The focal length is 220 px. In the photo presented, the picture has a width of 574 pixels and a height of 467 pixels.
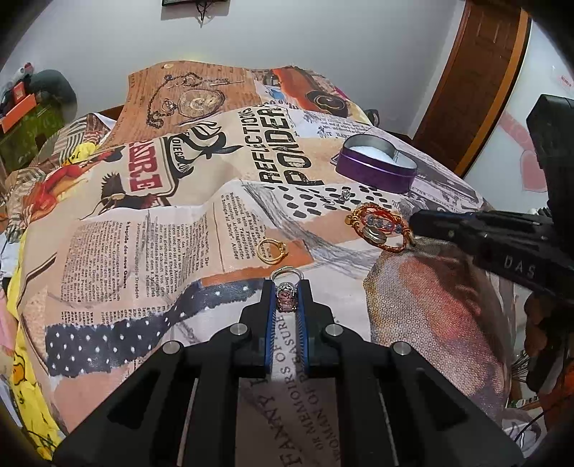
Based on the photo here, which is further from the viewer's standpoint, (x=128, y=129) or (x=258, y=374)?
(x=128, y=129)

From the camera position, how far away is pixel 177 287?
139mm

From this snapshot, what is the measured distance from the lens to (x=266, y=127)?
289mm

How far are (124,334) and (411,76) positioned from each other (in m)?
2.299

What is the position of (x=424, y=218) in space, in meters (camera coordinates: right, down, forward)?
(0.102, -0.010, 0.141)

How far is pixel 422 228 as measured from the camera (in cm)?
14.3

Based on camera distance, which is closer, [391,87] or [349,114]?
[349,114]

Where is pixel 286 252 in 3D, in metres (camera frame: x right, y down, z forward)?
(0.000, 0.014, 0.155)

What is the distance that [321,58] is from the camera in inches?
46.78

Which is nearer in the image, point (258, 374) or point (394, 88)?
point (258, 374)

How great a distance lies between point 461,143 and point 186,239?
2.130 m

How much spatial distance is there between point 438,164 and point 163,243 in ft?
1.372

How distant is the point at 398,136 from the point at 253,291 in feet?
7.806

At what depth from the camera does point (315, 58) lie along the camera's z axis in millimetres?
1180

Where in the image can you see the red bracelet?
(380, 229)

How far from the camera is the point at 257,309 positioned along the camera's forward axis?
9.3 cm

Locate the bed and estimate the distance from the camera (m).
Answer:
(143, 233), 0.158 m

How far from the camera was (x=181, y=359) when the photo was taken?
0.201 ft

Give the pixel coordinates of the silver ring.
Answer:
(287,287)

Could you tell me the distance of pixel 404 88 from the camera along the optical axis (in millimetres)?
1483
